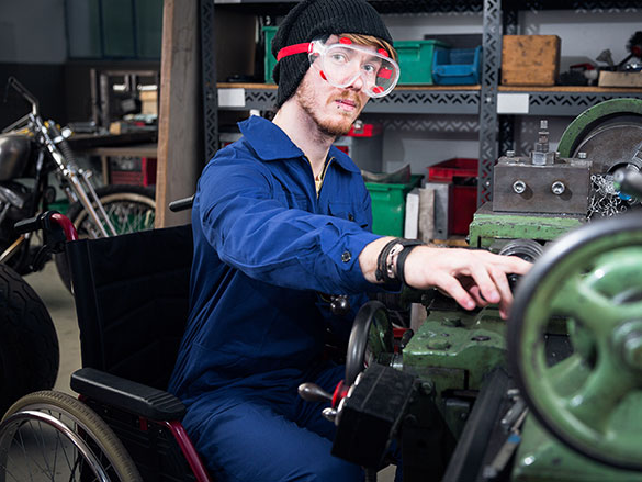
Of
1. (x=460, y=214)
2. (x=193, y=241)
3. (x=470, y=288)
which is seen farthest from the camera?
(x=460, y=214)

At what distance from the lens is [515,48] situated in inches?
110

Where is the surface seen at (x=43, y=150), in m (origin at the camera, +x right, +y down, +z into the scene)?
(-1.42, -0.46, 3.51)

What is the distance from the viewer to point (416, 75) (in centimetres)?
295

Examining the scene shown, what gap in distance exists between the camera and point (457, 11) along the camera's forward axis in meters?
3.40

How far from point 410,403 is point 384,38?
0.83m

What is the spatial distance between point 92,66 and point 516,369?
838 centimetres

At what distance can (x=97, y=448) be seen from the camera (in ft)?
4.47

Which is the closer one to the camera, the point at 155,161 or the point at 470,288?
the point at 470,288

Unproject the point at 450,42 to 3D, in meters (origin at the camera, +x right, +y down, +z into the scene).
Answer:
(0.65, -1.00, 3.44)

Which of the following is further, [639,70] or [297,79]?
[639,70]

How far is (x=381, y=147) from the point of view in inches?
145

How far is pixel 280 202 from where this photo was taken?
127 cm

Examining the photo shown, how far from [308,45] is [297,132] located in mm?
188

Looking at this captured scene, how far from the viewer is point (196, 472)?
3.92 feet

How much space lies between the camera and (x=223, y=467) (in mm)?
1247

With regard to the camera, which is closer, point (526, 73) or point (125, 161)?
point (526, 73)

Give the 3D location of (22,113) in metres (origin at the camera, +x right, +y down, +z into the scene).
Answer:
(-3.26, -1.39, 7.49)

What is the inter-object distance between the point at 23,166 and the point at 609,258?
3343 mm

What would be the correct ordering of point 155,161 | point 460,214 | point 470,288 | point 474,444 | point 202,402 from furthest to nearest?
point 155,161
point 460,214
point 202,402
point 470,288
point 474,444

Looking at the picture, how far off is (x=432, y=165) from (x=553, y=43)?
38.6 inches

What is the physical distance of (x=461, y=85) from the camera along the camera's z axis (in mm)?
2926

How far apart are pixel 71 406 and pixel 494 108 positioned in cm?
219
